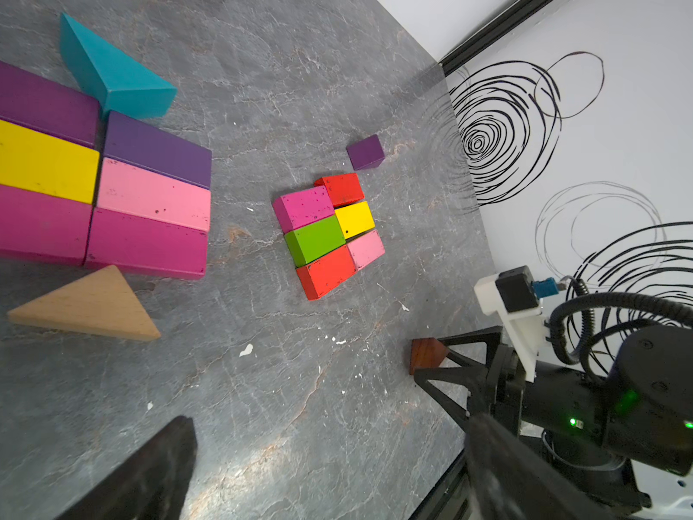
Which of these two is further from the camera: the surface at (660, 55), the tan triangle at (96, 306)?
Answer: surface at (660, 55)
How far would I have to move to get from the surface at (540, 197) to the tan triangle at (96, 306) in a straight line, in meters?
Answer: 0.790
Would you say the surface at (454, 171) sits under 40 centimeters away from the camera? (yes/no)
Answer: No
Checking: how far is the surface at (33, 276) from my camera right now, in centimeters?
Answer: 13.3
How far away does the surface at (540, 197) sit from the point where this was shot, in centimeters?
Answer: 67.8
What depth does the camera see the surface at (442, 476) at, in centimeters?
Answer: 35.1
